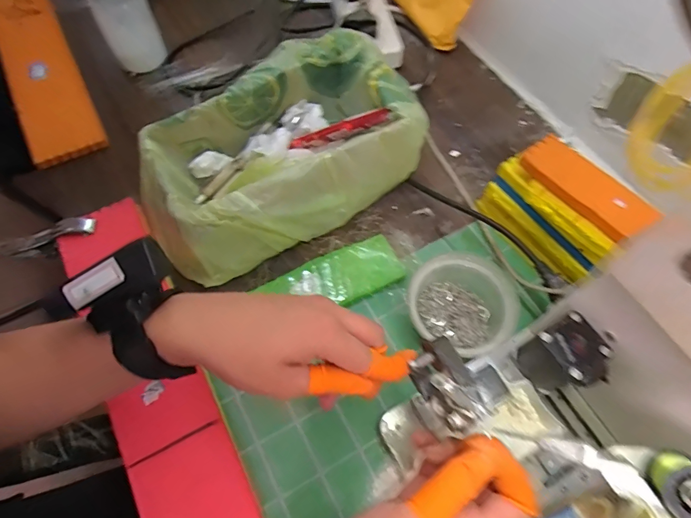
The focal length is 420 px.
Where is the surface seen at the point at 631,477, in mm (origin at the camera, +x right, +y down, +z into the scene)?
(142, 109, 210)

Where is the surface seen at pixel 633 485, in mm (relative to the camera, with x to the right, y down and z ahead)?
(143, 112, 209)

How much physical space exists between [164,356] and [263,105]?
288 millimetres

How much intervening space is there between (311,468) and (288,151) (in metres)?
0.314

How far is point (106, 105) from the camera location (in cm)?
55.9

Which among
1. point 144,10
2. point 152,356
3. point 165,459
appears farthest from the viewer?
point 144,10

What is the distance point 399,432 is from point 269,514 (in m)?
0.127

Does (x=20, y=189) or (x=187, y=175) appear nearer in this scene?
(x=187, y=175)

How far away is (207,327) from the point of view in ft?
0.879

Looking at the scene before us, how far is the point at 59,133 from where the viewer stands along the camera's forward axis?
0.610m

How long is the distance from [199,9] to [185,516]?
0.635 meters

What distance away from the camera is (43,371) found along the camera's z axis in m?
0.288

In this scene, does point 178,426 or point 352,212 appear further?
point 352,212

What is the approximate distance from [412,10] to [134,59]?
1.293ft

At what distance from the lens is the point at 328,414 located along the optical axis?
15.04 inches

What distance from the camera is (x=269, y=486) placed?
1.183ft

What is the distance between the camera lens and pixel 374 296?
435mm

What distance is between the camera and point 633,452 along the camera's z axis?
0.234 metres

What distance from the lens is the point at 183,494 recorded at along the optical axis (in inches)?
13.20

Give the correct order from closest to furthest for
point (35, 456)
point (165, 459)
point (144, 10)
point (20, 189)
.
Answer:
point (165, 459), point (35, 456), point (144, 10), point (20, 189)

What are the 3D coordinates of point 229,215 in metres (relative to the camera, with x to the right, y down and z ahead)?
(-0.102, -0.039, 0.372)

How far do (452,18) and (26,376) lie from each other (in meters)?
0.621
